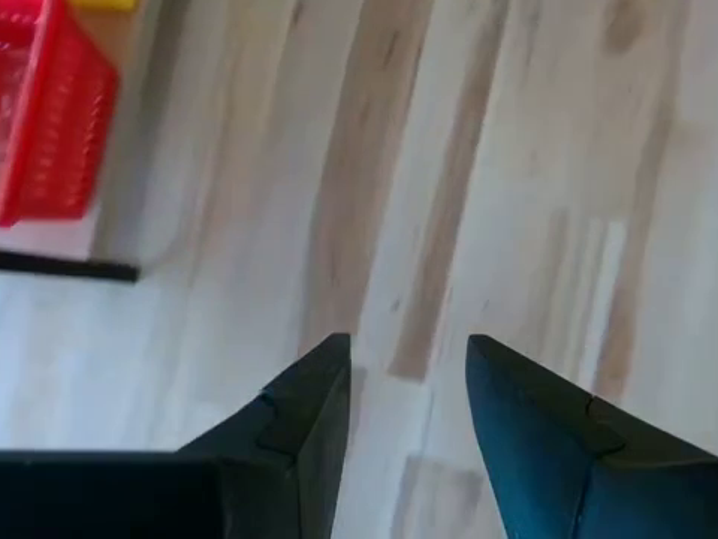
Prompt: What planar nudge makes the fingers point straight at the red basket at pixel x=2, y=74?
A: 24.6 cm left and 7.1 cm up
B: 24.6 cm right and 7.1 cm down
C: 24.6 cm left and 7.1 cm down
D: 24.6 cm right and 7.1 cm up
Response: A

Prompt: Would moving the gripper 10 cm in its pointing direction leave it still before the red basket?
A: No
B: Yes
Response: B

